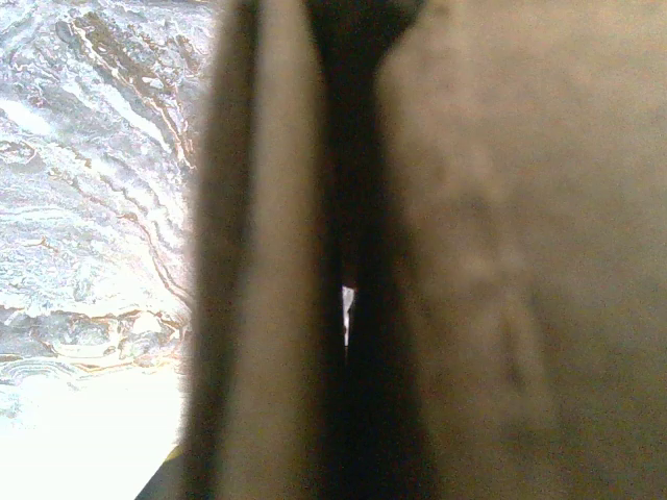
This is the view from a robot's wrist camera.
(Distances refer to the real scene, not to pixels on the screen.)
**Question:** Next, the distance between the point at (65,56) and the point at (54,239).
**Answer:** Best guess: 0.137 metres.

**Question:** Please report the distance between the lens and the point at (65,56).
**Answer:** Around 0.304 metres.

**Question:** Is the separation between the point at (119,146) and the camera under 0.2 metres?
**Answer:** No

